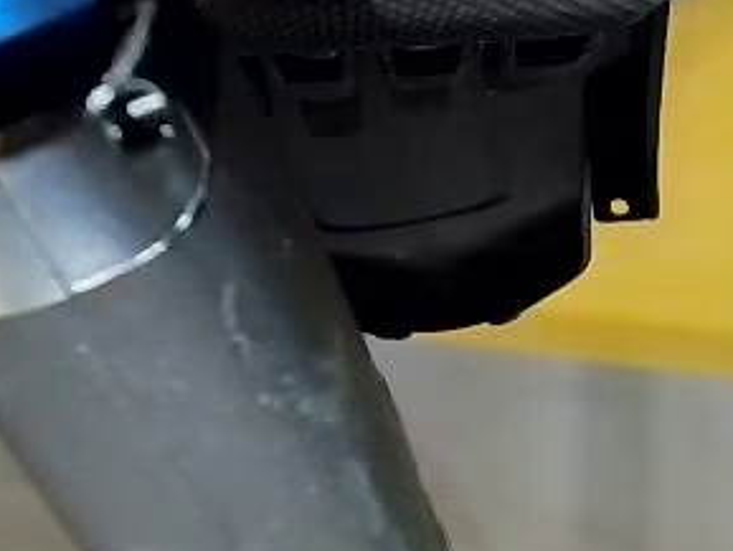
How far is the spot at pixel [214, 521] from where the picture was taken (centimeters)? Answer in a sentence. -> Seen from the camera, the spot at pixel [214, 521] lies at a depth of 6.5 centimeters.
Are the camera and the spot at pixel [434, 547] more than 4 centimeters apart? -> yep
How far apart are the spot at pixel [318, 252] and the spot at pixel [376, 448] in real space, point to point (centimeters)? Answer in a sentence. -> The distance of the spot at pixel [318, 252] from the spot at pixel [376, 448] is about 1.9 centimeters.
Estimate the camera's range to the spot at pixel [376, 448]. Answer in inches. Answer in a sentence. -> The camera sees the spot at pixel [376, 448] at a depth of 2.8 inches.
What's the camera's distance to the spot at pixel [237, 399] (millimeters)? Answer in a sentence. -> Looking through the camera, the spot at pixel [237, 399] is about 60 millimeters away.
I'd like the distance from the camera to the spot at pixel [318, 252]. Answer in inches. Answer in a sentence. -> The camera sees the spot at pixel [318, 252] at a depth of 2.6 inches.
